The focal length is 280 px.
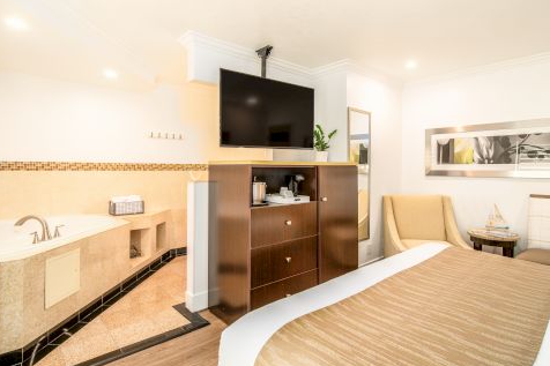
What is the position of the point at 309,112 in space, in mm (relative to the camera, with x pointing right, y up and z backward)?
(382, 786, -3118)

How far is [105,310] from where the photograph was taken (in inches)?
110

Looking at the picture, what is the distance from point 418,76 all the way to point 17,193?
517cm

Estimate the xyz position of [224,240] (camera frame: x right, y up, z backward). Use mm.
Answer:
(-439, -505, -2554)

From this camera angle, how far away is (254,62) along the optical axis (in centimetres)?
308

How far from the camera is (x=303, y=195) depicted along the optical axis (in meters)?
2.80

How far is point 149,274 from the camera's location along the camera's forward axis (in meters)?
3.73

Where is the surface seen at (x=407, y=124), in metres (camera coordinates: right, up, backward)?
(1.97, 0.88, -4.13)

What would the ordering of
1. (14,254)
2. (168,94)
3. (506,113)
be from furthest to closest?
(168,94)
(506,113)
(14,254)

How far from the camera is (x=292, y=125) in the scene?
9.91 feet

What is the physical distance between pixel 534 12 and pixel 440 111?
167 cm

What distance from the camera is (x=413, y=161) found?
4090 millimetres

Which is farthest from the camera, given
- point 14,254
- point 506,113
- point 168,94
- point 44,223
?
point 168,94

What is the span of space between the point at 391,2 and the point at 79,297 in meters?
3.54

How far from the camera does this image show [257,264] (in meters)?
2.29

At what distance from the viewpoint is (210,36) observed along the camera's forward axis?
2696 mm

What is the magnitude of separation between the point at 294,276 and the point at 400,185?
99.6 inches

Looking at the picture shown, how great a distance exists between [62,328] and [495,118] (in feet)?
16.1

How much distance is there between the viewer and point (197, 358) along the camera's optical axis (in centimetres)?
206

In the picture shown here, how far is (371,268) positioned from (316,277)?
0.98 m

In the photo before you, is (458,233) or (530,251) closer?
(530,251)

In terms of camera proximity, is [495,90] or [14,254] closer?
[14,254]

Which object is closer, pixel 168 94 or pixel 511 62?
pixel 511 62
